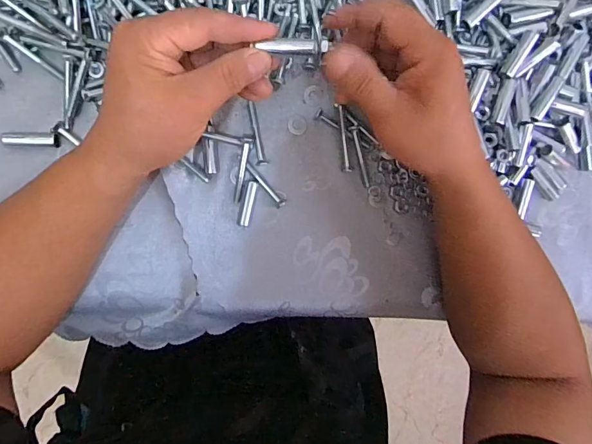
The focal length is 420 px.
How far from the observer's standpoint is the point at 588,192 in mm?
401

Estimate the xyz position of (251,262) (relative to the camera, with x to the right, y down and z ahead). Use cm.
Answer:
(-3.9, 3.6, 36.9)

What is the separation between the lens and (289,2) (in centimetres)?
33.7

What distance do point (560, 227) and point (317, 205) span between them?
0.790 ft

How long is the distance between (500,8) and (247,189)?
260 millimetres

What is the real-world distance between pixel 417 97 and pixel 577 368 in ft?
0.852

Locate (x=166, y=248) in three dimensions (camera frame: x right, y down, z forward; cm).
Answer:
(-11.0, 2.3, 35.5)

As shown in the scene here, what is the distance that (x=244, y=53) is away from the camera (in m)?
0.265

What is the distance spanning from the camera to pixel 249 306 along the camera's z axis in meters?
0.372

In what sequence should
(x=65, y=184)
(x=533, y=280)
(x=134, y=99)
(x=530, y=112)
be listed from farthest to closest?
(x=530, y=112)
(x=533, y=280)
(x=65, y=184)
(x=134, y=99)

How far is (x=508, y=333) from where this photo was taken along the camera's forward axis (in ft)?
1.115

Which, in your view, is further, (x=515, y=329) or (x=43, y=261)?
(x=515, y=329)

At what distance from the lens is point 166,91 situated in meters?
0.248

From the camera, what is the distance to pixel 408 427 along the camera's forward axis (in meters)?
1.230

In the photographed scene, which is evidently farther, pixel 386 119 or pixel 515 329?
pixel 515 329

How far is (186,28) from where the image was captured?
243 millimetres

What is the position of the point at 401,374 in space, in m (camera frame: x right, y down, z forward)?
(0.313, 0.455, 1.240)

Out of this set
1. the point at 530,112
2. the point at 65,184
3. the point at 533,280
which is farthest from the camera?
the point at 530,112

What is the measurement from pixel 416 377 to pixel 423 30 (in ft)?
3.788

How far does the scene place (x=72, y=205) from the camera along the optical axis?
27.4cm

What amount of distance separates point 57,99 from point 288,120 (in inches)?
7.26

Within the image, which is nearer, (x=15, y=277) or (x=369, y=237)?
(x=15, y=277)

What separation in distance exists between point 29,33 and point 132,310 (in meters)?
0.234
